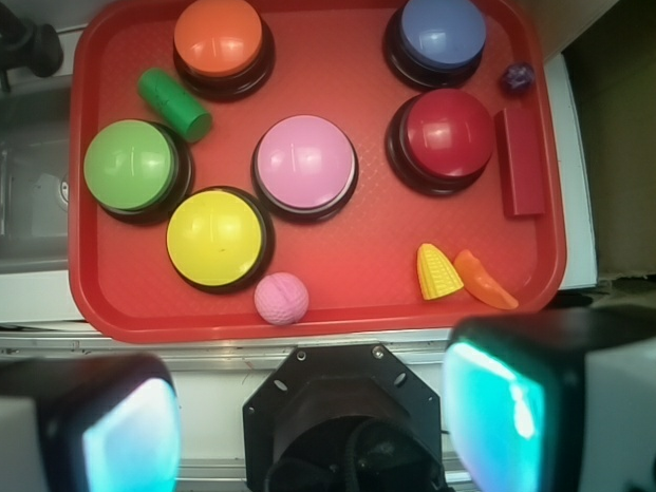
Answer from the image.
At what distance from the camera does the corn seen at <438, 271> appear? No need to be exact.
27cm
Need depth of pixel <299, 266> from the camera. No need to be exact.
28cm
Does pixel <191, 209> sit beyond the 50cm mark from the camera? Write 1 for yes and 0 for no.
0
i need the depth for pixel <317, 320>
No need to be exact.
28cm
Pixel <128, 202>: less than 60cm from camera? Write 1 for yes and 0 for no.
1
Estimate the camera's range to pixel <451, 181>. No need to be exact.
27cm
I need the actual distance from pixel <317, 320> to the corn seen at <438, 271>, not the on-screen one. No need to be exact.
10cm
